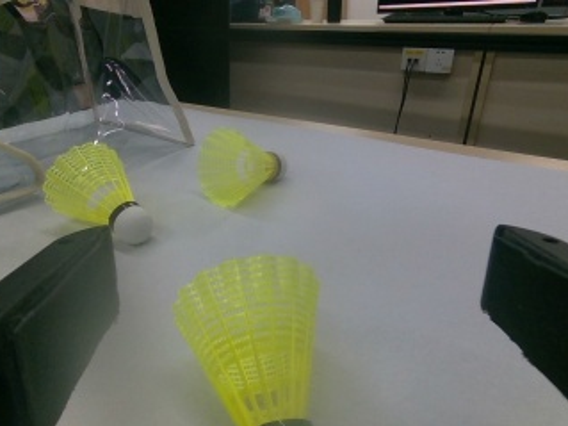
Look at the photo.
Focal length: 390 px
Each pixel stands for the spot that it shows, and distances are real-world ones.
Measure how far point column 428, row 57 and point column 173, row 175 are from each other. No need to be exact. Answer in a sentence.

From point column 428, row 57 to point column 173, row 175 it is 136 cm.

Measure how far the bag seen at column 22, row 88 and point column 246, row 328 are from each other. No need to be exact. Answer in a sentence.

From the bag seen at column 22, row 88 to point column 246, row 328 it is 32 cm.

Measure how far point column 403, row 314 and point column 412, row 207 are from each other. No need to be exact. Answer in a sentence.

From point column 403, row 314 to point column 412, row 207 it is 13 cm.

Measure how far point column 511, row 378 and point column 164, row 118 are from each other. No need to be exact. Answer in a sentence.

From point column 511, row 378 to point column 164, row 118 it is 40 cm.

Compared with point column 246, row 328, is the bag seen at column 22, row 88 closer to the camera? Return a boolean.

False

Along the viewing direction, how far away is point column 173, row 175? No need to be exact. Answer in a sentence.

The estimated depth of point column 173, row 175 from the camera is 38 cm.

